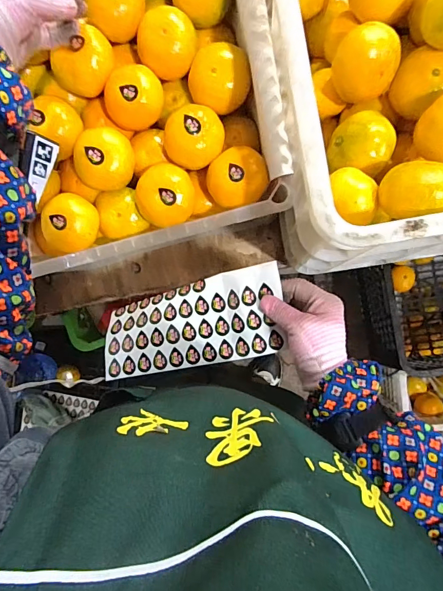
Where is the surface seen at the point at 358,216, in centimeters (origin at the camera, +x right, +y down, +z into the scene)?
(13.2, -7.5, 38.3)

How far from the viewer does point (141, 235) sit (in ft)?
1.558

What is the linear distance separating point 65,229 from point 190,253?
25.1cm

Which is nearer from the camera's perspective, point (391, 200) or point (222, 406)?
point (222, 406)

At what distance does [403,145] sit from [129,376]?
0.405 meters

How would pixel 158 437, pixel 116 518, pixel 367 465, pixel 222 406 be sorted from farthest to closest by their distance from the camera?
1. pixel 367 465
2. pixel 222 406
3. pixel 158 437
4. pixel 116 518

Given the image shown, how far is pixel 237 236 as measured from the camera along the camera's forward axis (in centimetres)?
65.2

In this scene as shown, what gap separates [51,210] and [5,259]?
7.00 inches

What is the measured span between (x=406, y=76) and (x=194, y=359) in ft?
1.200

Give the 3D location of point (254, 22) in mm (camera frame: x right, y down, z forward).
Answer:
(33, -278, 413)

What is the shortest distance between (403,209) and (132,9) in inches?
14.11

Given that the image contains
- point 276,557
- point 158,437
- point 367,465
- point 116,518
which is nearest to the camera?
point 276,557

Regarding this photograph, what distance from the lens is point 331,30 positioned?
1.438ft

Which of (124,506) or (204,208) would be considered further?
(204,208)

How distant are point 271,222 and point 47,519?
0.534 meters

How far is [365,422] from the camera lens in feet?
1.224

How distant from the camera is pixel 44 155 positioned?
352mm

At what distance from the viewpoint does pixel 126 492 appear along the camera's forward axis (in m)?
0.205

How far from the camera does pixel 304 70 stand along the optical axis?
345 millimetres

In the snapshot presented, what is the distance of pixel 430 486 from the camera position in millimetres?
336

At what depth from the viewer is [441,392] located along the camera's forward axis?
1086mm

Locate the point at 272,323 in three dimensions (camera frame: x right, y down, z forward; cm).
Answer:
(5.8, 3.3, 44.2)

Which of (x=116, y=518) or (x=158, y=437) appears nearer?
(x=116, y=518)
